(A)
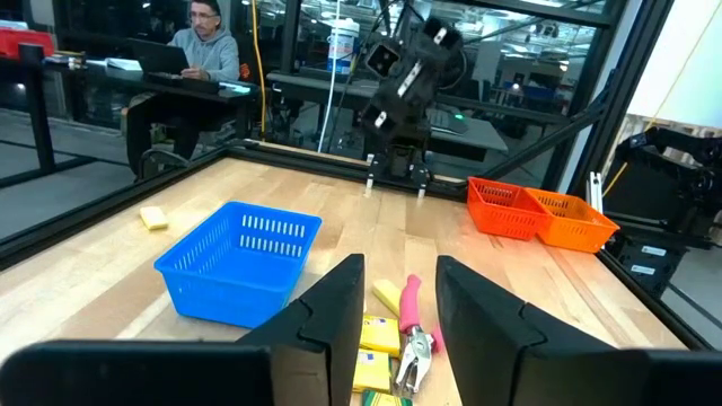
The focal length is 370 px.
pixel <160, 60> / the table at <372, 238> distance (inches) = 82.8
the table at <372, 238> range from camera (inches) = 21.1
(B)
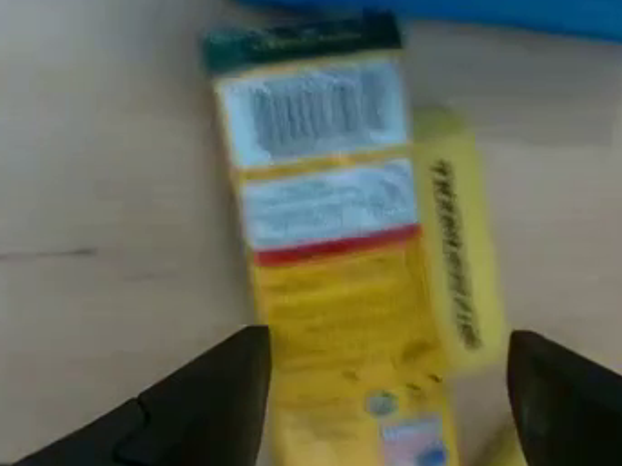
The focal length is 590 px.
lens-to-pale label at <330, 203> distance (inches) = 4.3
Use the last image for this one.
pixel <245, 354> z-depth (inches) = 3.6
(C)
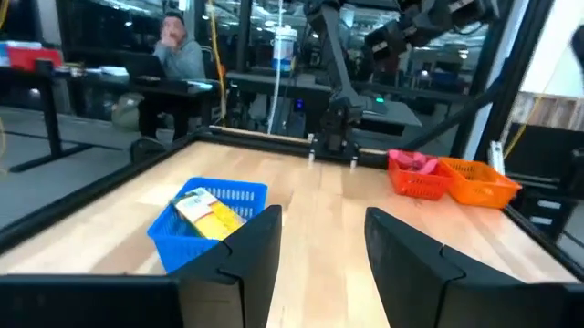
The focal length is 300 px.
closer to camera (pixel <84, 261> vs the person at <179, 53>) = pixel <84, 261>
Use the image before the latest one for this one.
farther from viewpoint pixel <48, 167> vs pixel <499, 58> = pixel <499, 58>
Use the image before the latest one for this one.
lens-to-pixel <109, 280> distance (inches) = 4.6
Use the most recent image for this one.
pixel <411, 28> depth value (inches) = 19.8
